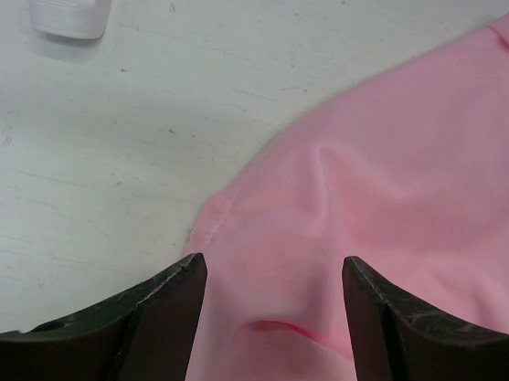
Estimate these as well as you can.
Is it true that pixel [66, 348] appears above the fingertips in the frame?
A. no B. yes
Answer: A. no
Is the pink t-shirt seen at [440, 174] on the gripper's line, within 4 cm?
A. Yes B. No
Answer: B. No
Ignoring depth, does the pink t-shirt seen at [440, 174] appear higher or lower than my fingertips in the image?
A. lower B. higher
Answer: B. higher
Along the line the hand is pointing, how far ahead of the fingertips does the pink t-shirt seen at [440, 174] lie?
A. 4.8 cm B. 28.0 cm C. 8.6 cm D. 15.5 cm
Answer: C. 8.6 cm
